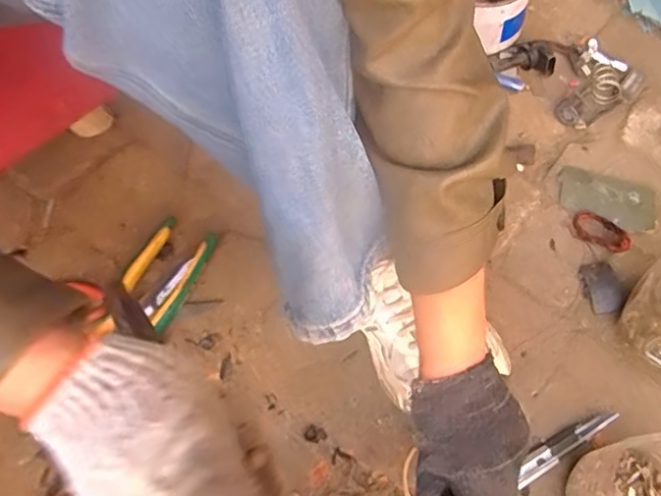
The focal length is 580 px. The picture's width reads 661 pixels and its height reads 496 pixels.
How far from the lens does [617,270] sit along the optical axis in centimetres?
60.5

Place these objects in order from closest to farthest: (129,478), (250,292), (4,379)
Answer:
(129,478) → (4,379) → (250,292)

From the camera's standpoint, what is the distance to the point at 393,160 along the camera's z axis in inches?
14.14

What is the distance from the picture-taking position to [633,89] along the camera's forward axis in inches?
27.00

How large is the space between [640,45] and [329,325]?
0.65 metres

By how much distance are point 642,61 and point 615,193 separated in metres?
0.24

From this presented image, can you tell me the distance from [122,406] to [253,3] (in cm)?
17.7

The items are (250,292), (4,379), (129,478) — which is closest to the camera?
(129,478)

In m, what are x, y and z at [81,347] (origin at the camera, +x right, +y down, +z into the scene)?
(-0.101, 0.040, 0.287)

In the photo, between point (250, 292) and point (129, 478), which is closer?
point (129, 478)

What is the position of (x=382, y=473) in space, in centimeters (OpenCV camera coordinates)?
(5.5, 20.5, 56.3)

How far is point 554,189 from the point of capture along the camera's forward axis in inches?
25.99

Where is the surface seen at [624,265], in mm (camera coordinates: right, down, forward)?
(333, 21, 608)

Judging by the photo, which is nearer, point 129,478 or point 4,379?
point 129,478

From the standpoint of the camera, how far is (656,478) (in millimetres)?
488

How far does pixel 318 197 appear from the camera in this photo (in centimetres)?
32.2

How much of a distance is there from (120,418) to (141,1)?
174mm

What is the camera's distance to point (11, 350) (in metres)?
0.29

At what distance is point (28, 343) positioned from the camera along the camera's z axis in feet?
0.94

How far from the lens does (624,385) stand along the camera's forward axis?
546mm

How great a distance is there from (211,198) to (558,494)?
469 millimetres

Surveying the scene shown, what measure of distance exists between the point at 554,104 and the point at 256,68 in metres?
0.54
